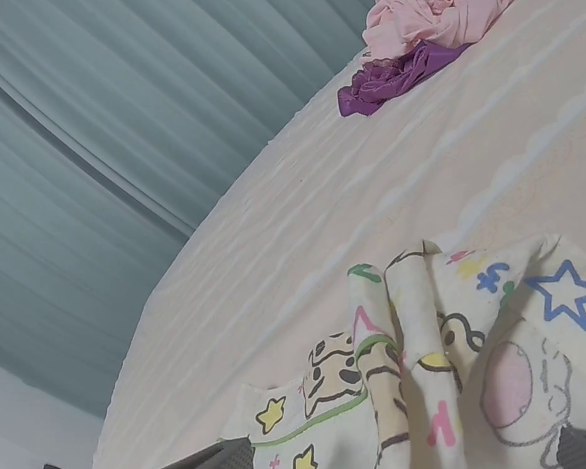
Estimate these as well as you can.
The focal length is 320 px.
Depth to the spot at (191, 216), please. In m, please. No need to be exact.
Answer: 1.7
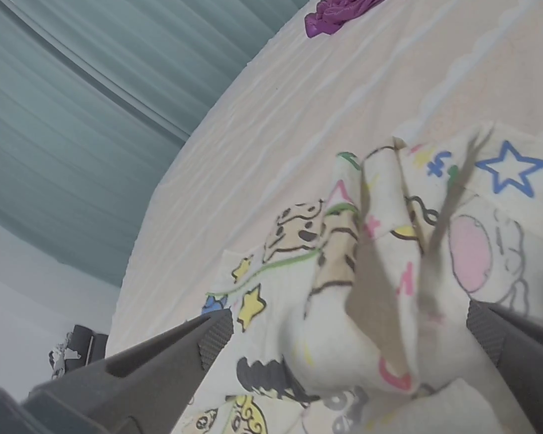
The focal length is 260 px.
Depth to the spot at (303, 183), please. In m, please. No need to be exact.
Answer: 0.2
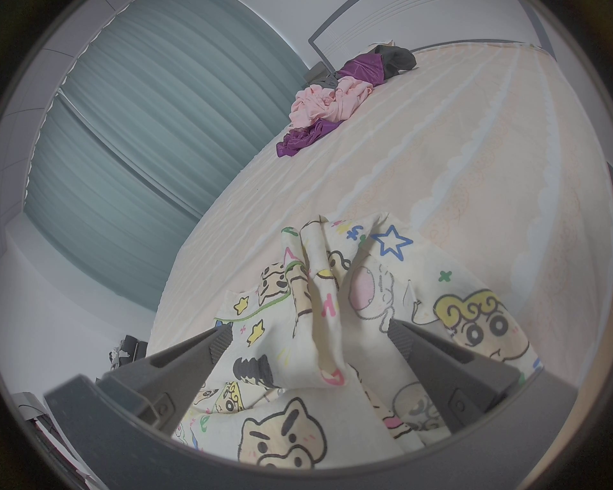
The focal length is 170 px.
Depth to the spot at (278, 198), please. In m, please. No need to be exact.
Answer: 0.3
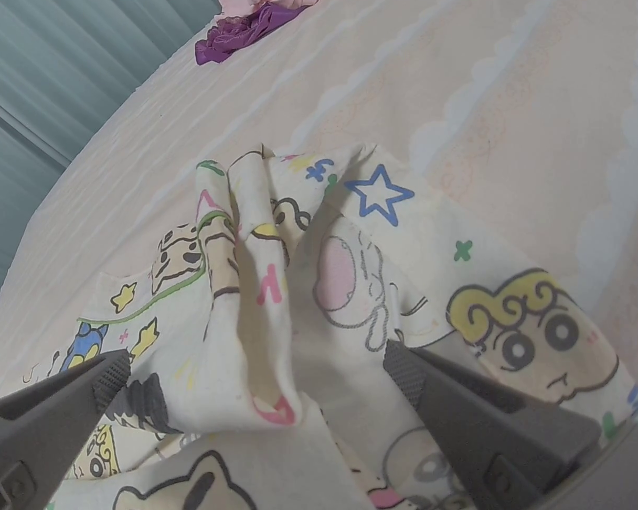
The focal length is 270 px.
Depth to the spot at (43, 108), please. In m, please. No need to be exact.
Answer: 0.8
